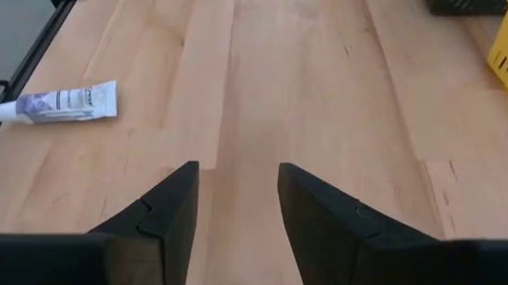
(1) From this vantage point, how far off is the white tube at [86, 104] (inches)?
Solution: ~10.0 inches
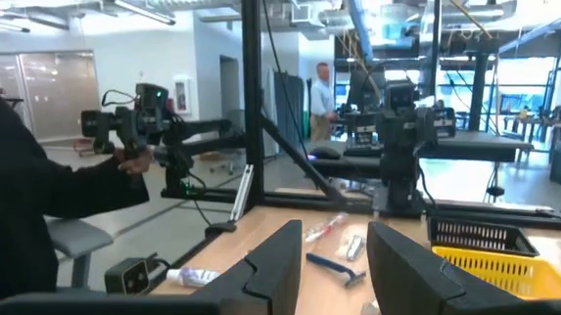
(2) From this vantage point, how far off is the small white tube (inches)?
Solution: ~17.9 inches
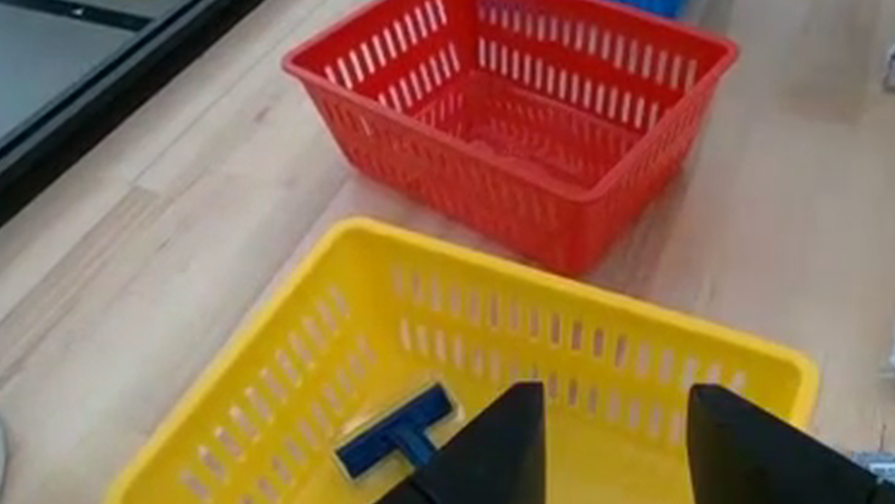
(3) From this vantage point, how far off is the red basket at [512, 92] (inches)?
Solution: ~15.0 inches
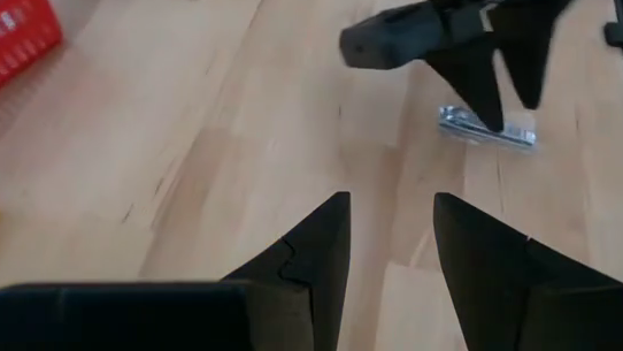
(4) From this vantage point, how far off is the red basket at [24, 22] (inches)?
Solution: ~9.0 inches
